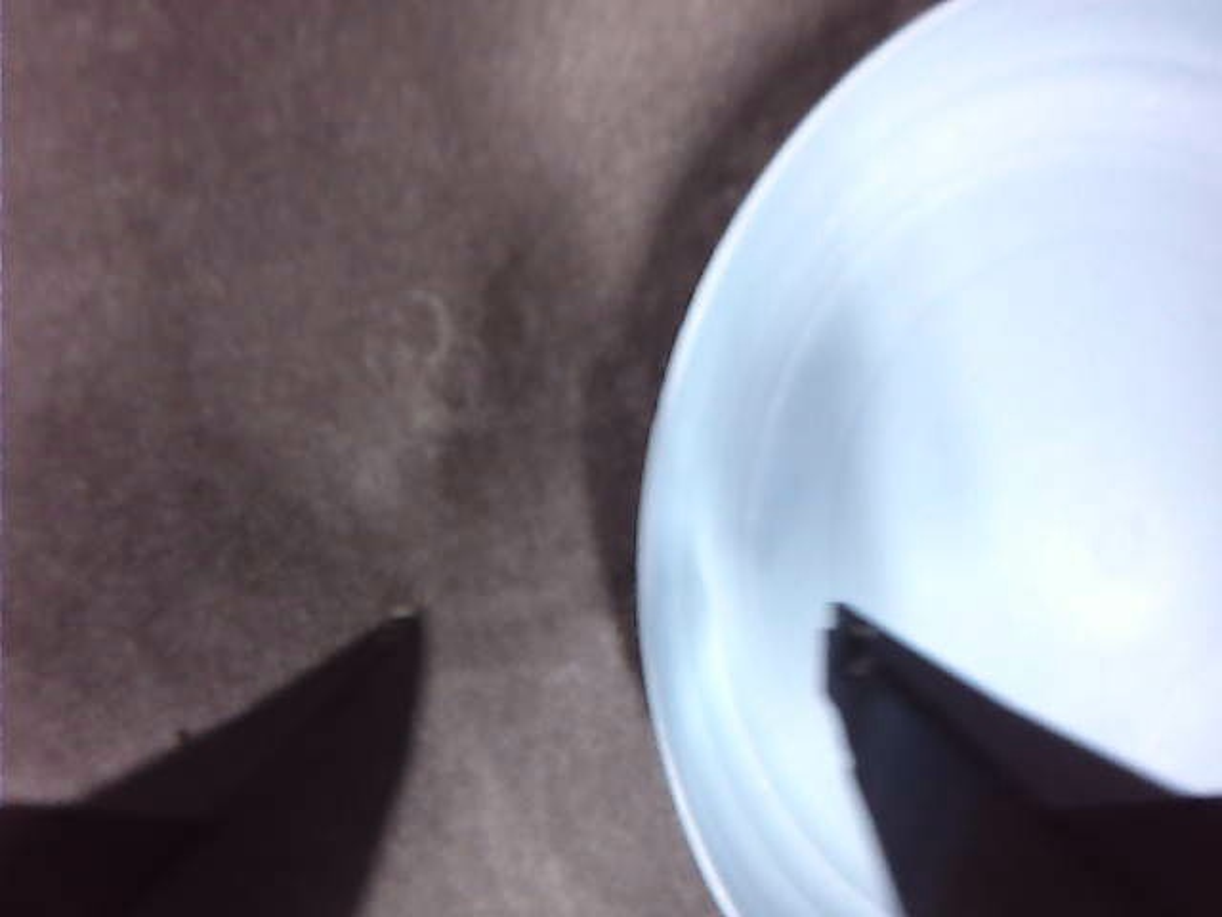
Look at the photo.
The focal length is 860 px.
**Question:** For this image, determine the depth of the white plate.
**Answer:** 16.3 cm

